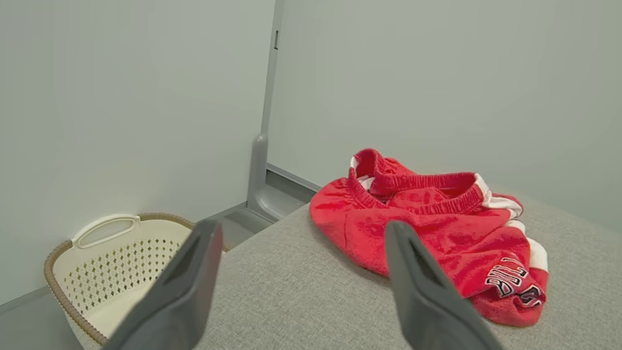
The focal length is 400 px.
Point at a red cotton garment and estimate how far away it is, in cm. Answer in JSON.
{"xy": [462, 218], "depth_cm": 32.6}
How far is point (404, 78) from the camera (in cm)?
85.1
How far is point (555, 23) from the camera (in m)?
0.671
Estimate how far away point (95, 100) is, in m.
0.555
